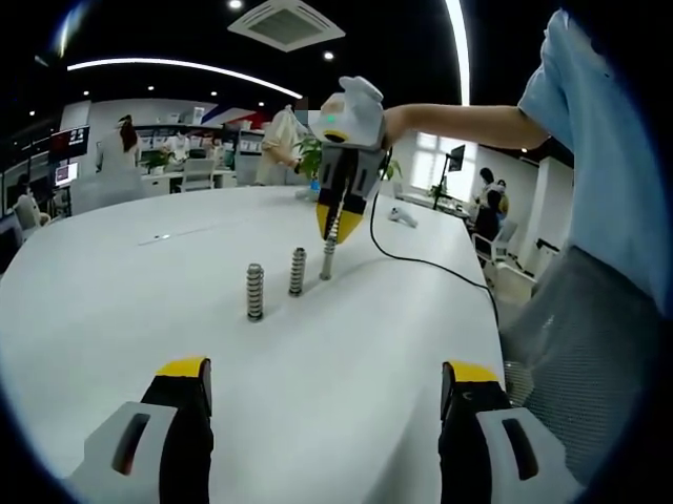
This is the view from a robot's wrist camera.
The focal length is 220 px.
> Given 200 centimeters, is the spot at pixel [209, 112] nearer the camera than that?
no
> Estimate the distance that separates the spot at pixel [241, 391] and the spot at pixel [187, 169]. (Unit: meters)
3.040 meters
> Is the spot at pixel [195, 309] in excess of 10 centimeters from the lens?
yes
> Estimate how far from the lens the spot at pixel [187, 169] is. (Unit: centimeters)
225.1 centimeters
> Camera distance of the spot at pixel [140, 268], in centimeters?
23.9 centimeters
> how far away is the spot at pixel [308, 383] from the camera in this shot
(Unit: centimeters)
15.0 centimeters
